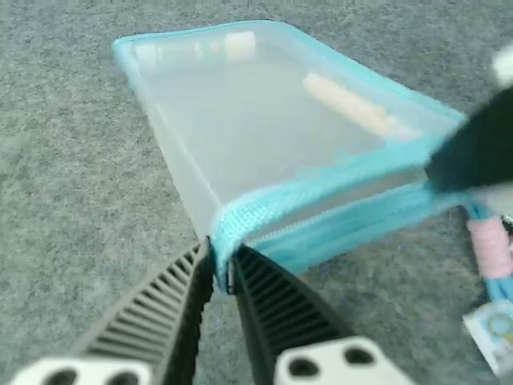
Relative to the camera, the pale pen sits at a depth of 22.1 centimeters.
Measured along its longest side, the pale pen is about 6.5 centimeters.
